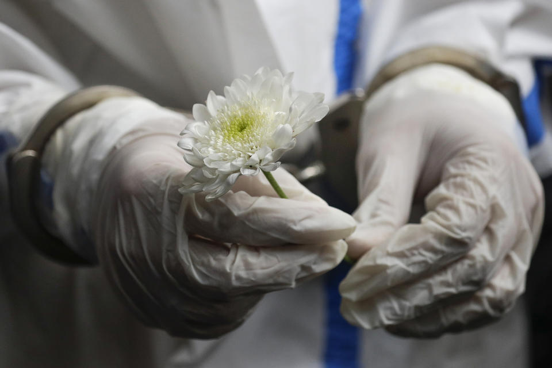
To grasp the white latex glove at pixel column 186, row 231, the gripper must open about 9 centimetres.
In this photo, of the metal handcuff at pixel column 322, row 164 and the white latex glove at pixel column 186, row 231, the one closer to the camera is the white latex glove.
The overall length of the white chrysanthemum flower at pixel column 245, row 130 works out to 7 centimetres.
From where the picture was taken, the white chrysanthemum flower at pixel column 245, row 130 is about 32 centimetres away.
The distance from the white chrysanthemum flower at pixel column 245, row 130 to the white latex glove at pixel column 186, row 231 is 6 centimetres.
